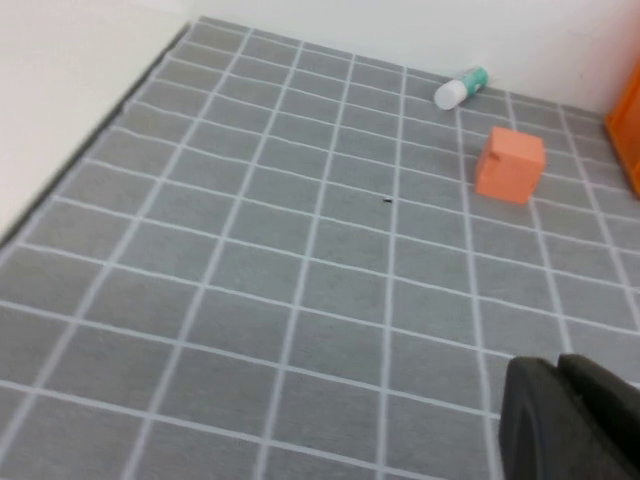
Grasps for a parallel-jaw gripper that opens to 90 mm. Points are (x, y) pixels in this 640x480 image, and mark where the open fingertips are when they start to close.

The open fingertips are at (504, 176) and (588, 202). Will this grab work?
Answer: No

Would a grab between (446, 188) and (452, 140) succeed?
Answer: No

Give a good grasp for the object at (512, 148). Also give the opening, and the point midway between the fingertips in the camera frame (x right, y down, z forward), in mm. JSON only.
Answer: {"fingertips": [[461, 164], [543, 189]], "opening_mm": 61, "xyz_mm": [136, -52, 443]}

